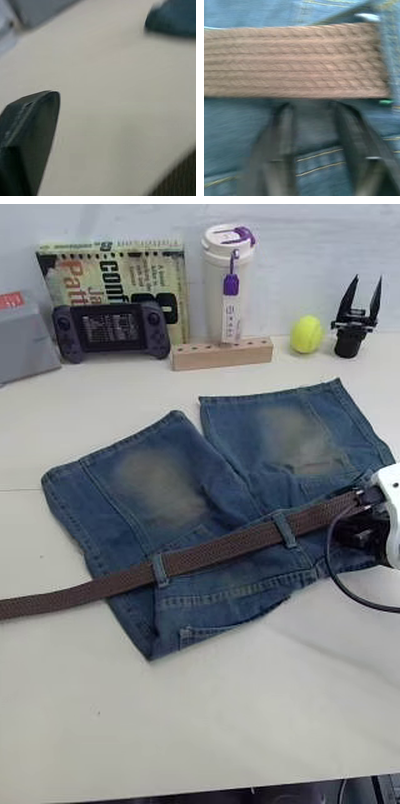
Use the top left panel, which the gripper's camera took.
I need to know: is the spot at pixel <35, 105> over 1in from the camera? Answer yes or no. Yes.
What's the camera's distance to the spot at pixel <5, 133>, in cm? Roughly 6.3cm.
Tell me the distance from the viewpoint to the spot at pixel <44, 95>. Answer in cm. Roughly 8.4cm.
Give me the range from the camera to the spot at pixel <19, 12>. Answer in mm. Roughly 508mm.
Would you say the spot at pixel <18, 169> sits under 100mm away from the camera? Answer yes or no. Yes.
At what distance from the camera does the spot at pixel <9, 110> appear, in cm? Roughly 7.3cm.
